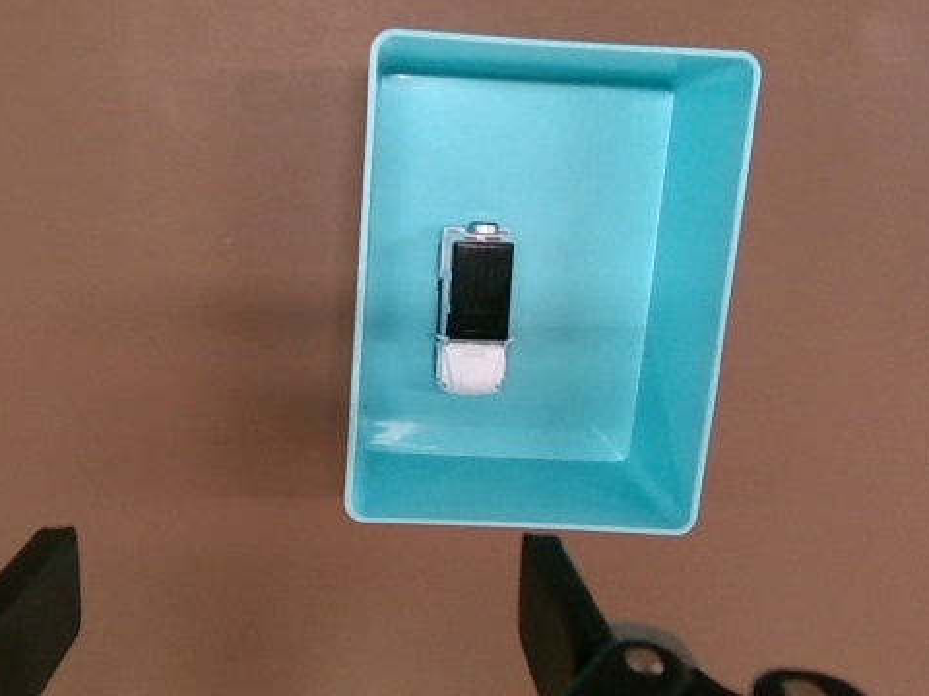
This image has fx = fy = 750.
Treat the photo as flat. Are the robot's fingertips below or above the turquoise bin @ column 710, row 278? below
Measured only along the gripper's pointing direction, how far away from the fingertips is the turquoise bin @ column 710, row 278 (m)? around 0.333 metres
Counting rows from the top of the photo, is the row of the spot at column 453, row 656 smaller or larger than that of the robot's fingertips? larger
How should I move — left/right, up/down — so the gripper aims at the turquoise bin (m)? 0.248 metres to the right / 0.023 metres up
